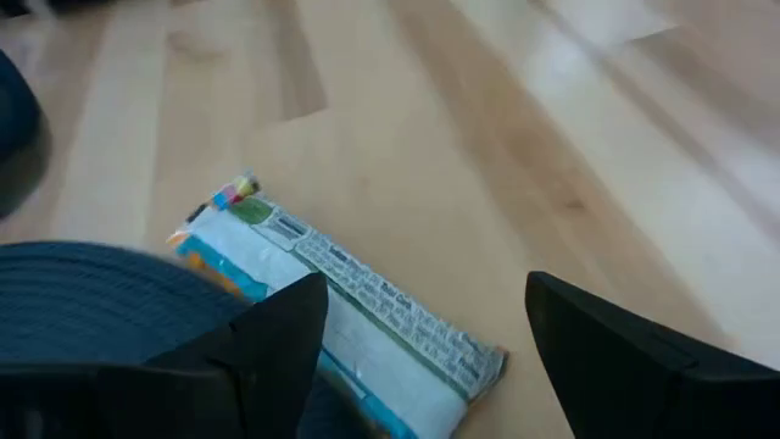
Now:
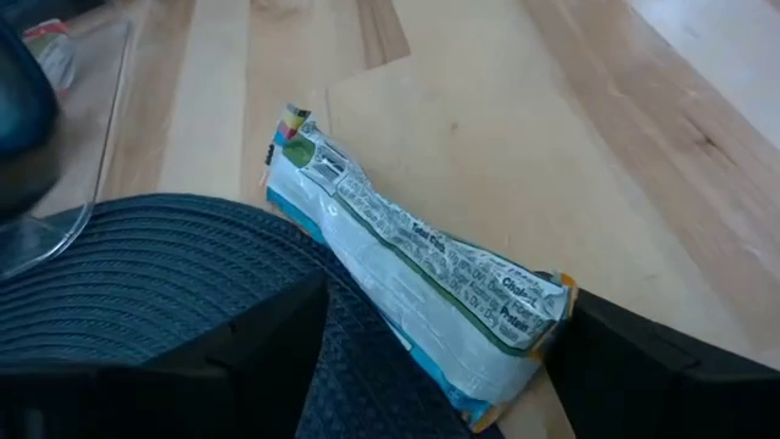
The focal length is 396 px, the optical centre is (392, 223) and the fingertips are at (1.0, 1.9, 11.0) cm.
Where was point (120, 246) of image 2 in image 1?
[3, 299]
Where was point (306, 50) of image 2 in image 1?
[225, 96]
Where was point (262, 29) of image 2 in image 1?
[180, 69]
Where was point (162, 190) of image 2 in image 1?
[54, 237]
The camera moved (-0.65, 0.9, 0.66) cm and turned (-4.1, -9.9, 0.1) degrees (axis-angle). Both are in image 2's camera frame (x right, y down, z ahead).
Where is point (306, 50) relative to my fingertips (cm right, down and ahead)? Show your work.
In image 1: (225, 96)
Lens distortion: small
With the camera's turn undone = (225, 96) rotated by (4.1, 9.9, -0.1) degrees = (298, 72)
Shift in y = 72 - 50 = 22 px
Pixels from centre = 72 - 223 = -151 px
Depth = (focal length · move down - pixels from centre · move ahead) / shift = (396 · 0.9 - (-151) · 0.66) / 22 = (356.4 - (-99.66)) / 22 = 456.06 / 22 = 20.7 cm
Right of the camera = (x - centre x) · depth / focal length = (306 - 392) · 20.7 / 396 = -4.5 cm
Down from the camera = (y - centre y) · depth / focal length = (50 - 223) · 20.7 / 396 = -9.0 cm
Offset = (right, down, depth) - fingertips = (-4.5, -9.0, 20.7) - (1.0, 1.9, 11.0) = (-5.5, -10.9, 9.7) cm
Between the fingers? no
